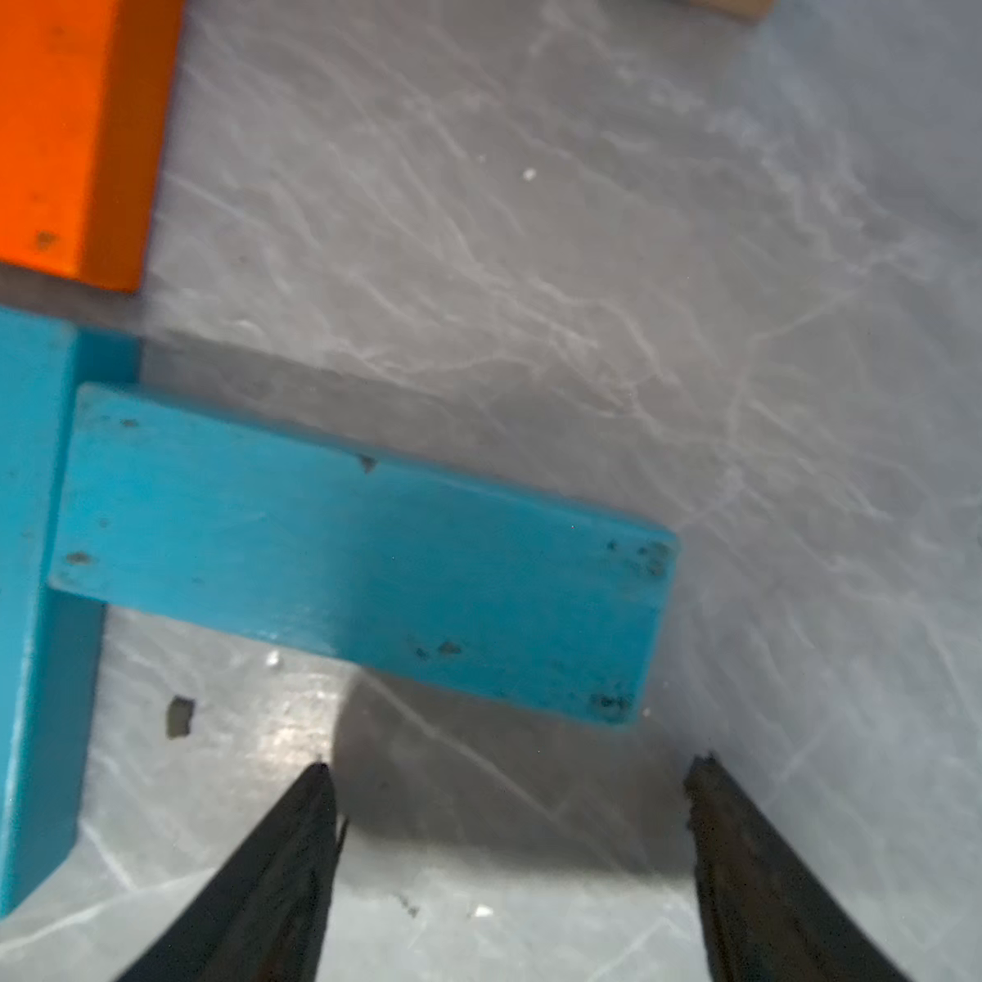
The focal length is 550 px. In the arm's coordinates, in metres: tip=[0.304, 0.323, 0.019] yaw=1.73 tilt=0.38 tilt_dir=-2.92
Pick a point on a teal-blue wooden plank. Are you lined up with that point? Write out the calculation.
Teal-blue wooden plank: at (316, 543)
Spot straight below the gripper: (519, 778)
Gap right in the picture ≈ -0.031 m
Gap up in the picture ≈ 0.042 m
Picture right, in the arm's axes = (cos(yaw), sin(yaw)) = (cos(1.73), sin(1.73)) = (-0.159, 0.987)
Picture up, in the arm's axes = (-sin(yaw), cos(yaw)) = (-0.987, -0.159)
Move = gap right × picture right + gap up × picture up = -0.031 × (-0.159, 0.987) + 0.042 × (-0.987, -0.159) = (-0.037, -0.037) m
Goal = tip + move = (0.304, 0.323) + (-0.037, -0.037) = (0.267, 0.286) m
Distance to move = √((-0.037)² + (-0.037)²) = 0.052 m
Lined up (within 0.02 m)? 0.052 ≥ 0.02, so no
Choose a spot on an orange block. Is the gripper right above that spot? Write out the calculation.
Orange block: at (27, 87)
Spot straight below the gripper: (519, 778)
Gap right in the picture ≈ -0.069 m
Gap up in the picture ≈ 0.101 m
Picture right, in the arm's axes = (cos(yaw), sin(yaw)) = (cos(1.73), sin(1.73)) = (-0.159, 0.987)
Picture up, in the arm's axes = (-sin(yaw), cos(yaw)) = (-0.987, -0.159)
Move = gap right × picture right + gap up × picture up = -0.069 × (-0.159, 0.987) + 0.101 × (-0.987, -0.159) = (-0.089, -0.084) m
Goal = tip + move = (0.304, 0.323) + (-0.089, -0.084) = (0.215, 0.239) m
Distance to move = √((-0.089)² + (-0.084)²) = 0.122 m
Lined up (within 0.02 m)? 0.122 ≥ 0.02, so no
